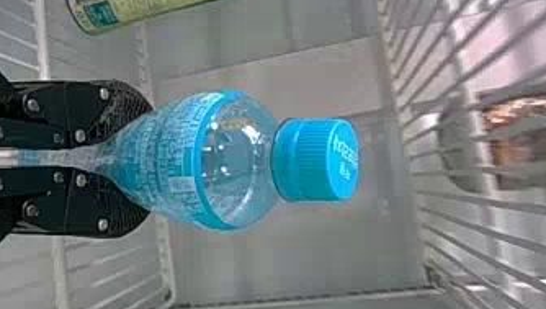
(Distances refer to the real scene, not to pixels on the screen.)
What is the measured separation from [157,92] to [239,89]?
0.104 meters

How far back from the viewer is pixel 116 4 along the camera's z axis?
28.9 cm

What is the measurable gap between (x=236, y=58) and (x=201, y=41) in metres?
0.050

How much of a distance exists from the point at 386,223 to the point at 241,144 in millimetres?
304

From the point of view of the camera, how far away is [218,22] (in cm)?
43.9

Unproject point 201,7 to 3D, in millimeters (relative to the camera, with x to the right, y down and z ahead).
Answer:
(-90, -185, 442)

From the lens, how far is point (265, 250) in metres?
0.406

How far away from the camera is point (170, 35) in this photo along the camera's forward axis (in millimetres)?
445

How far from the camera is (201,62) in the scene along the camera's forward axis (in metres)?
0.439

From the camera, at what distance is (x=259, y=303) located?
37.9 centimetres

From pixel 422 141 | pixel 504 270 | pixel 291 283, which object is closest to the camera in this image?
pixel 504 270

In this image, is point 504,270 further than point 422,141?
No

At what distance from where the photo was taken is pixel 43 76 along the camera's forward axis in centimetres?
25.4

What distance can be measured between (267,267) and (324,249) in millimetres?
68

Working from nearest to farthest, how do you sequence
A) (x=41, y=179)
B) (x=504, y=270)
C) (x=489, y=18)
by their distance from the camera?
(x=41, y=179) < (x=489, y=18) < (x=504, y=270)

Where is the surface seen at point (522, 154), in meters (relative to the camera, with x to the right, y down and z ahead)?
(0.143, 0.000, 0.208)

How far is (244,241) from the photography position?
0.411 m

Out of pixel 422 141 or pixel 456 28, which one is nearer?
pixel 456 28

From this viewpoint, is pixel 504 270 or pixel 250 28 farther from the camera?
pixel 250 28

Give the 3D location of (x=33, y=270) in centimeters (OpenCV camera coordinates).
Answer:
(-32.3, 15.7, 46.2)

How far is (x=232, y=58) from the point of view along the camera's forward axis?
0.435m

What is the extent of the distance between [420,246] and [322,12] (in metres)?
0.283

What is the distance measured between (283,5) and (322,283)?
0.327 metres
